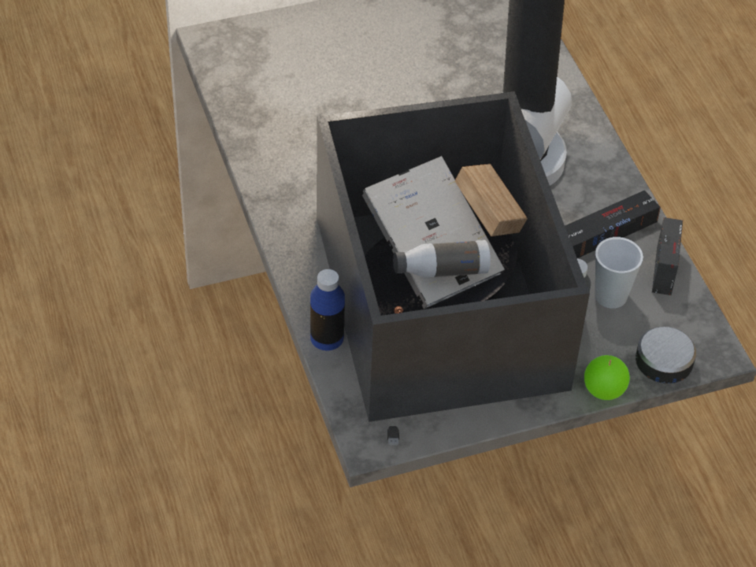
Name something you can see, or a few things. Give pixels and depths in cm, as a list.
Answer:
- cup [616,270]: 270.3 cm
- box [667,256]: 267.4 cm

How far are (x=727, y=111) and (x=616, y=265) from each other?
139.0 centimetres

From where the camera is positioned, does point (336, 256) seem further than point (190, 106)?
No

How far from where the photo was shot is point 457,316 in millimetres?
2403

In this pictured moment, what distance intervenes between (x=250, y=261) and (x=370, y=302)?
1.216 m

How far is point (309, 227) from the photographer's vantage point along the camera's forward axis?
2784 millimetres

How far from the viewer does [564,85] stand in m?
2.805

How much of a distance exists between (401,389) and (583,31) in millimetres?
1839

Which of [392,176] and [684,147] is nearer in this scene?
[392,176]

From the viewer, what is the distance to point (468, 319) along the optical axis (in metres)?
2.413

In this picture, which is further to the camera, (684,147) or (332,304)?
(684,147)

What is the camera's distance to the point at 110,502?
10.704ft

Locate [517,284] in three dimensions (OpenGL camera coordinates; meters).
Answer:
(0.212, -0.002, -2.717)

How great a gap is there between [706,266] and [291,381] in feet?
2.948

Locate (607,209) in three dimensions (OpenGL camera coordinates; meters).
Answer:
(0.356, 0.115, -2.778)

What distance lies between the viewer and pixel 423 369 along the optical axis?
97.58 inches

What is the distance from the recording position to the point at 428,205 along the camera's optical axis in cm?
260.9

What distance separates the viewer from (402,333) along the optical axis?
2.407 m
